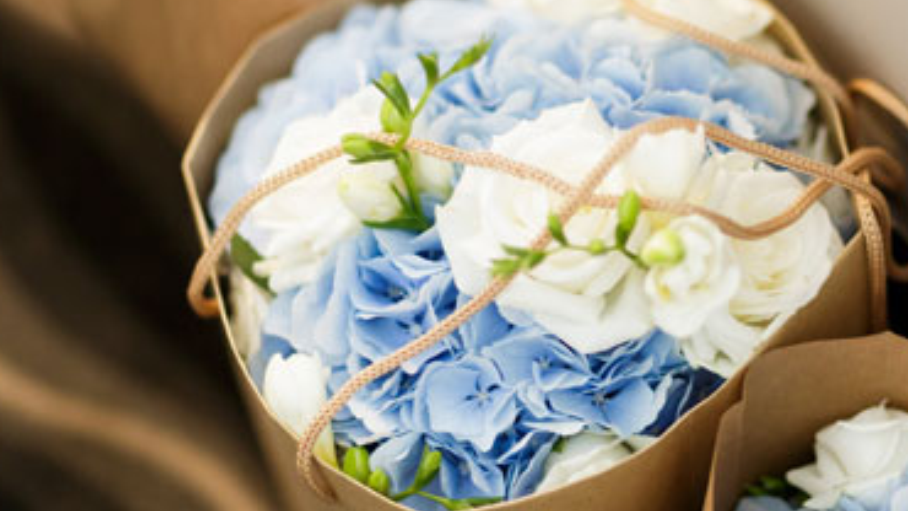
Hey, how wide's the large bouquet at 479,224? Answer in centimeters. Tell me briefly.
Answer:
Best guess: 26.0 centimeters.
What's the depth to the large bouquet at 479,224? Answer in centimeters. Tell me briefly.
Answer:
The depth is 97.1 centimeters.
